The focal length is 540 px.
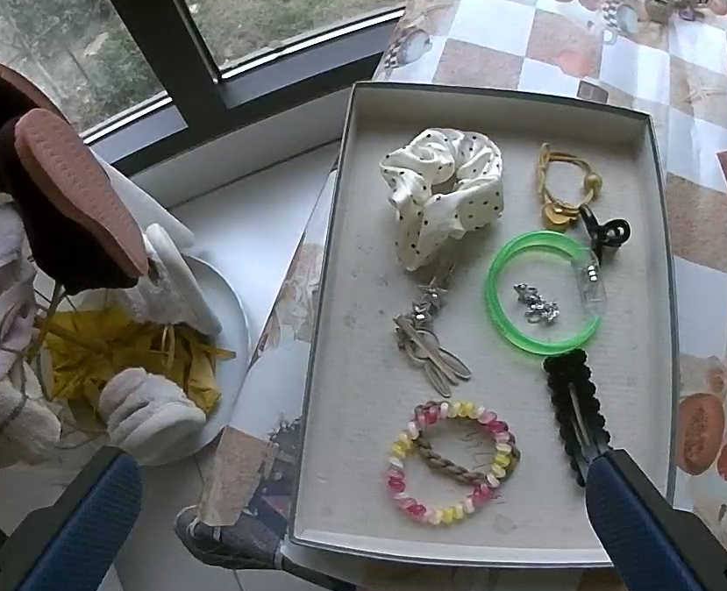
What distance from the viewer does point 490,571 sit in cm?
28.0

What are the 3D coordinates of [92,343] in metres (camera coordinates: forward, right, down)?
(0.838, -0.461, 0.081)

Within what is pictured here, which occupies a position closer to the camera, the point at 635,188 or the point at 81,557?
the point at 81,557

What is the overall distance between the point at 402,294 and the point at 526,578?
19.0cm

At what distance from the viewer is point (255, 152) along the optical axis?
0.99 m

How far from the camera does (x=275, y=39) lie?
2.966ft

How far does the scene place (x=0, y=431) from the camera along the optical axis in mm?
417

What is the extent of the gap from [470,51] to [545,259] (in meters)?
0.18

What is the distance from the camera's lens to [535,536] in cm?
28.2

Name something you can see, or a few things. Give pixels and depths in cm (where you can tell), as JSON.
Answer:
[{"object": "translucent green plastic bangle", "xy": [541, 295]}, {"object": "shallow grey cardboard tray", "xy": [348, 259], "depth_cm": 34.5}, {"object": "cream polka-dot fabric scrunchie", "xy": [445, 194]}, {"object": "black scalloped snap clip", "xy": [572, 409], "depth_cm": 29.9}, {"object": "pink-and-yellow beaded bracelet", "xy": [449, 461]}]

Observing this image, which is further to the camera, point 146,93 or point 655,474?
point 146,93

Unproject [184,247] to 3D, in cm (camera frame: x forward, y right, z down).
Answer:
(93.5, -32.2, -8.6)

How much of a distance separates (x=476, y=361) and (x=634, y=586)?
0.23 meters

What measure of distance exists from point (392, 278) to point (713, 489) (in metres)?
0.25

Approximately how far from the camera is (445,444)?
0.30m

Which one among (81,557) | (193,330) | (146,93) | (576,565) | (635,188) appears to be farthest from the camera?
(146,93)

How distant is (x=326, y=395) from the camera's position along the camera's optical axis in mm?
319

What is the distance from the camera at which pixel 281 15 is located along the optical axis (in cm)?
89.7
